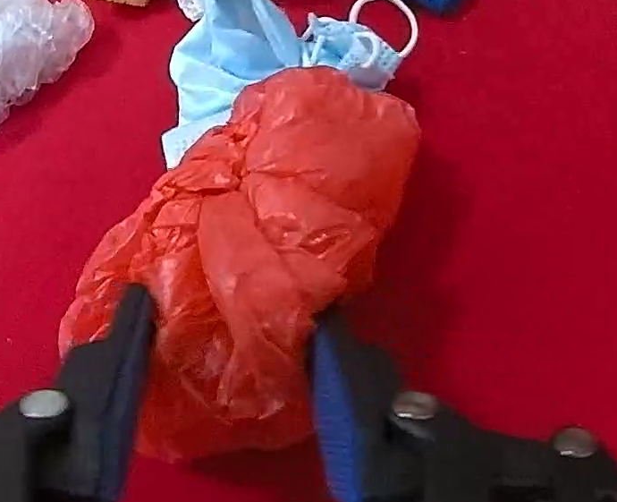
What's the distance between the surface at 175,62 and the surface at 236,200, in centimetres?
8.2 cm.
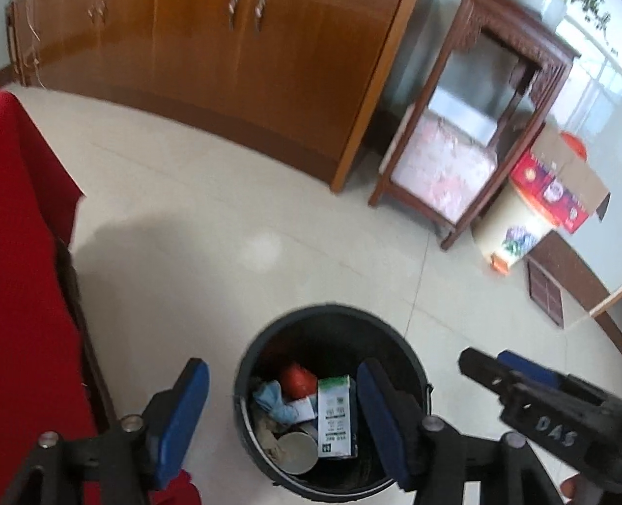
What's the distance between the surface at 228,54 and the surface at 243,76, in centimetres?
9.0 cm.
